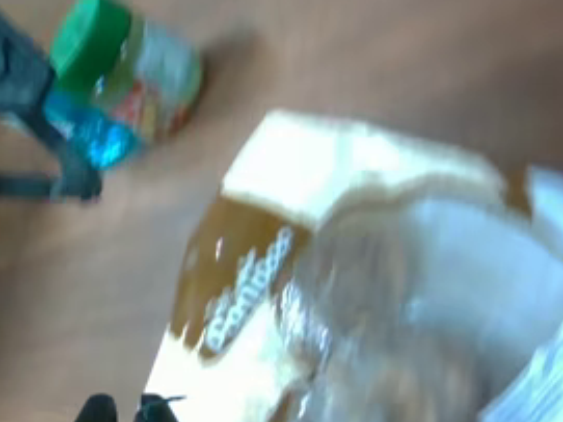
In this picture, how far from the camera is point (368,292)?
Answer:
23.4 centimetres
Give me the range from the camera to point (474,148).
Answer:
25.3 centimetres
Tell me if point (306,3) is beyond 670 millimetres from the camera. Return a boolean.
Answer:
false
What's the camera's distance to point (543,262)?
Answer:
20.8 centimetres
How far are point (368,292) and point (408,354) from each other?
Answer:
2.9 centimetres
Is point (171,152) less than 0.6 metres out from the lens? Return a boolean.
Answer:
true
